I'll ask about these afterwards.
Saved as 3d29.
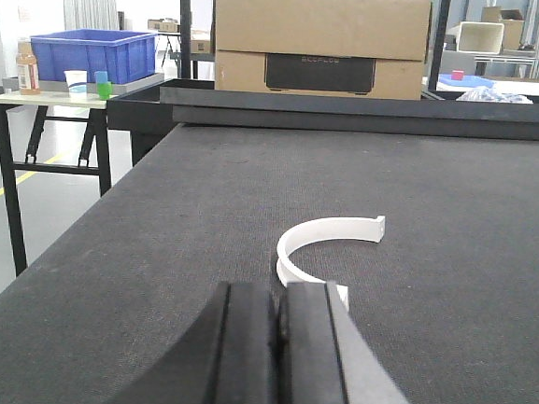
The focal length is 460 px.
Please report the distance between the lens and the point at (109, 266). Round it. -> Around 0.47 m.
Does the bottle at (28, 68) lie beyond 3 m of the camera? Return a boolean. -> False
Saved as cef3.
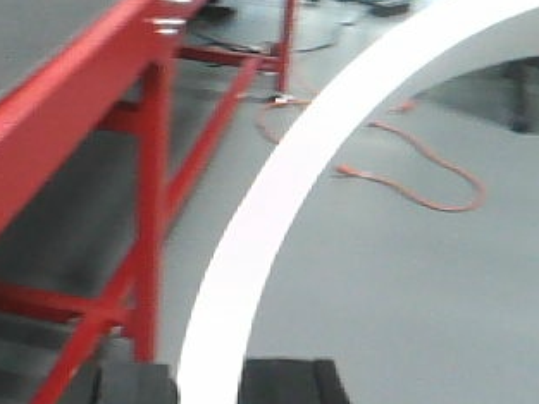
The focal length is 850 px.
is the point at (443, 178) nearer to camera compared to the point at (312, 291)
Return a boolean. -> False
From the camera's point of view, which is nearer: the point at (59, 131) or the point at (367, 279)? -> The point at (59, 131).
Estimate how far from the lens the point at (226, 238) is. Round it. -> Around 0.11 m.
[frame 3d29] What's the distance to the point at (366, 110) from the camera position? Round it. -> Around 1.03 m.
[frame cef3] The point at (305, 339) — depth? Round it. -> Around 2.15 m.
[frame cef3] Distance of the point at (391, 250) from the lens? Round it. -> Around 2.49 m.
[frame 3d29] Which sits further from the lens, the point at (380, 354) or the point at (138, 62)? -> The point at (138, 62).
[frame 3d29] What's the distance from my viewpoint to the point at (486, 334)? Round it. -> Around 0.38 m.
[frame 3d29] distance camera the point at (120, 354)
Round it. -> Around 0.35 m.
